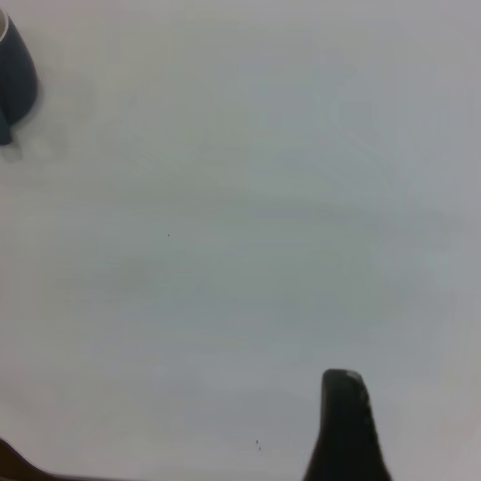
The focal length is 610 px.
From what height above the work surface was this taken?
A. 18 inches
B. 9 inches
A. 18 inches
